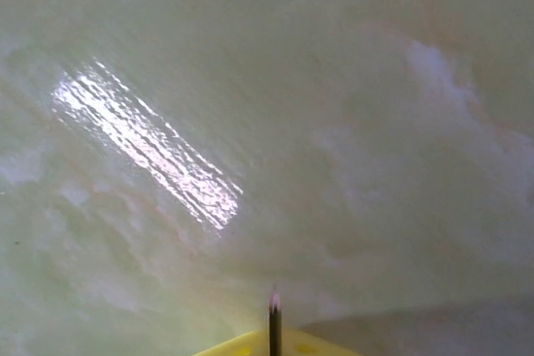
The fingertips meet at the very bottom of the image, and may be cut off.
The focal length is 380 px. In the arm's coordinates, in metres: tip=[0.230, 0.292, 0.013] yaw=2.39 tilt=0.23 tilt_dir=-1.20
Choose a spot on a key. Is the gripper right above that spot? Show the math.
Key: at (274, 313)
Going straight down, the gripper lands at: (275, 343)
Gap right in the image ≈ 0.000 m
Gap up in the image ≈ 0.010 m
Image right, in the arm's axes = (cos(yaw), sin(yaw)) = (cos(2.39), sin(2.39)) = (-0.731, 0.683)
Image up, in the arm's axes = (-sin(yaw), cos(yaw)) = (-0.683, -0.731)
Move = gap right × image right + gap up × image up = 0.000 × (-0.731, 0.683) + 0.010 × (-0.683, -0.731) = (-0.007, -0.007) m
Goal = tip + move = (0.230, 0.292) + (-0.007, -0.007) = (0.223, 0.285) m
Length of the move = √((-0.007)² + (-0.007)²) = 0.010 m
Lined up (within 0.02 m)? 0.010 < 0.02, so yes
